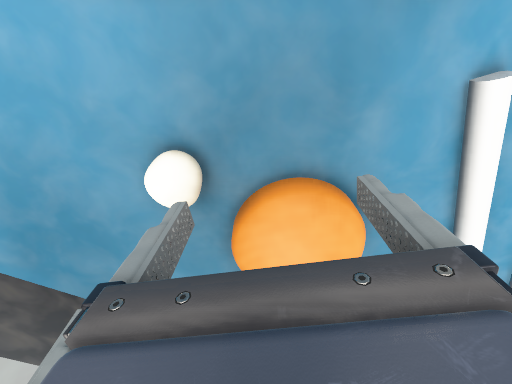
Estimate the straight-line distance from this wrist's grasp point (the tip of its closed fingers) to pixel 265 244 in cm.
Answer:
5.1

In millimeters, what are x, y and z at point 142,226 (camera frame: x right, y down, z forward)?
(-111, 34, 239)

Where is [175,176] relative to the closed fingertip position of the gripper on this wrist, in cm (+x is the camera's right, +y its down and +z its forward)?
(-6.9, -1.8, 1.7)

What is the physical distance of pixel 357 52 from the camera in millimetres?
169

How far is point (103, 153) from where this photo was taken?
0.203 meters

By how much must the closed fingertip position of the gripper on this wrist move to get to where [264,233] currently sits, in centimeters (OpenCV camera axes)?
(-0.3, 2.7, 3.4)

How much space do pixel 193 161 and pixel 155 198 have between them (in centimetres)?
4.0

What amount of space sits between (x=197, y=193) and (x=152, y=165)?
0.128ft

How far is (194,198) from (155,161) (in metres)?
0.040

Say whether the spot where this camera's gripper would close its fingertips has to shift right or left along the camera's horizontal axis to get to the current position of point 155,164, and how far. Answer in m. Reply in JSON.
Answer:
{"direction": "left", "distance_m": 0.085}

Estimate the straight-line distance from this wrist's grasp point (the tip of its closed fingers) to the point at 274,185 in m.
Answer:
0.049

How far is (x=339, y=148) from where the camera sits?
202 millimetres

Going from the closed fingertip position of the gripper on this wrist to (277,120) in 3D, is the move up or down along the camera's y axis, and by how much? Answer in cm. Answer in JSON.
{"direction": "up", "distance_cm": 6.2}

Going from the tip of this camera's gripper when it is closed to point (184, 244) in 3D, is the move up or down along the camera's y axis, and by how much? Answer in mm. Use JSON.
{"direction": "down", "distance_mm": 25}

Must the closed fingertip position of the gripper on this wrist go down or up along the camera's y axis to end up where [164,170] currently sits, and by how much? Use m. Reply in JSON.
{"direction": "up", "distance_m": 0.022}

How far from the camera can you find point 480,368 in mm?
43

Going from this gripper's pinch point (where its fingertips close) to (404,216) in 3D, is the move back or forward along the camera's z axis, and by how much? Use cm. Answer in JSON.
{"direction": "back", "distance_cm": 5.6}

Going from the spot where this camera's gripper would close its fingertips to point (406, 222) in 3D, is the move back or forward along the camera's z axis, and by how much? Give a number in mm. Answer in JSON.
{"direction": "back", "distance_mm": 59}

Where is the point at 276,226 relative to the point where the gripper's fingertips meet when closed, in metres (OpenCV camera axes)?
(0.006, 0.021, 0.030)

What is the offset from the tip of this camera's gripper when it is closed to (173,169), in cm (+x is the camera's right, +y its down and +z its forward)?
(-7.1, -2.3, 1.7)
